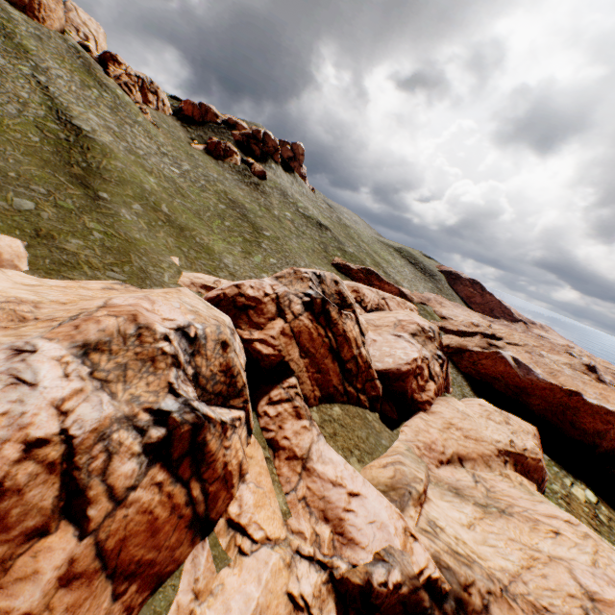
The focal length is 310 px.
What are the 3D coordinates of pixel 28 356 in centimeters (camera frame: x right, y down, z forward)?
(-906, 157, 998)

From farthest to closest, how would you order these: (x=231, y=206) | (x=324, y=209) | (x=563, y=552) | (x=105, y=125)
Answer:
(x=324, y=209)
(x=231, y=206)
(x=105, y=125)
(x=563, y=552)

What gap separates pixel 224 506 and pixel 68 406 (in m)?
8.46

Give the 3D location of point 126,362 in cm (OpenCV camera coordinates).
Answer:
(-668, 204, 1134)

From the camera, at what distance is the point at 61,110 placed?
31.5 meters

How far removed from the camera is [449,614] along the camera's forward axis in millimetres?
14477

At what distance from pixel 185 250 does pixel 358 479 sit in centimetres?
2427

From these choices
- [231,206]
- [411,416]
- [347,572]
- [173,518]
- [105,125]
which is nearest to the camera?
[173,518]

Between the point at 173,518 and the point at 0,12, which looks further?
the point at 0,12

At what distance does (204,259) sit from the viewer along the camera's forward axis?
3012cm

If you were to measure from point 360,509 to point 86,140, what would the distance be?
39587 mm

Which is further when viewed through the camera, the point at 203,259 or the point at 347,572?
the point at 203,259

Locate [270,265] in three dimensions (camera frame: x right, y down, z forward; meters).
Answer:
(-4.53, -5.12, 37.69)

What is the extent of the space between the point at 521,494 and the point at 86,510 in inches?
1128

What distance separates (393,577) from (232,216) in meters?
40.5

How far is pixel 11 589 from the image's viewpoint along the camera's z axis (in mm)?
7438

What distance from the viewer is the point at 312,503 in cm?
1650

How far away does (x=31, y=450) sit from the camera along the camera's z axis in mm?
8352

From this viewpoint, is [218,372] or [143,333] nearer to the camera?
[143,333]

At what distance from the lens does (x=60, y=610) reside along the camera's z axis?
7930 millimetres

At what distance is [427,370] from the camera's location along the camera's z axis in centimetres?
3175

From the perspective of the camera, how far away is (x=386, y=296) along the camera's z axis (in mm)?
47156

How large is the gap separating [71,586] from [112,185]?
3050 centimetres
